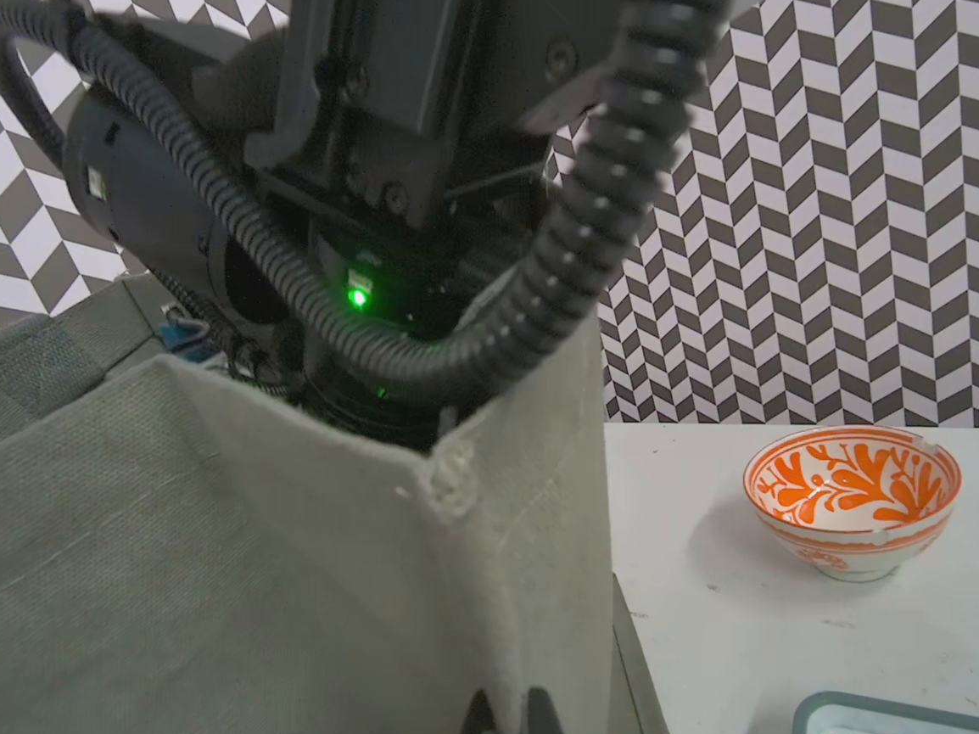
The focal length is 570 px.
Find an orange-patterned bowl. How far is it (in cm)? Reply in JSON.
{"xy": [853, 499], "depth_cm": 37.8}
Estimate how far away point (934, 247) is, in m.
0.475
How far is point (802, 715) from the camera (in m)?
0.253
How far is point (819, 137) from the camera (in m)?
0.494
